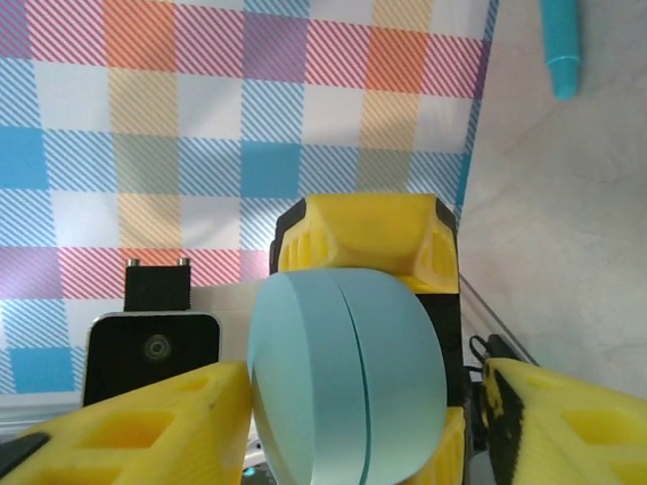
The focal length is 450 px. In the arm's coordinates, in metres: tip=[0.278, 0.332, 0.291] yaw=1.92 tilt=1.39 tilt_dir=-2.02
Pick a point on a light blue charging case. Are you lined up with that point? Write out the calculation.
Light blue charging case: pixel (347, 373)
Spot straight below the gripper: right of the image
Offset right in the image ≈ 0.026 m (measured in the arm's xy plane; from this camera angle, the point appears left of the landing spot)
Offset up in the image ≈ 0.002 m
Image right, in the arm's axes = (cos(yaw), sin(yaw)) = (cos(1.92), sin(1.92)) = (-0.342, 0.940)
Image up, in the arm's axes = (-sin(yaw), cos(yaw)) = (-0.940, -0.342)
Move = offset right × image right + offset up × image up = 0.026 × (-0.342, 0.940) + 0.002 × (-0.940, -0.342) = (-0.011, 0.024) m
Target = tip + move = (0.278, 0.332) + (-0.011, 0.024) = (0.267, 0.356) m
Distance to move = √((-0.011)² + 0.024²) = 0.026 m
Lined up (within 0.02 m)? 0.026 ≥ 0.02, so no
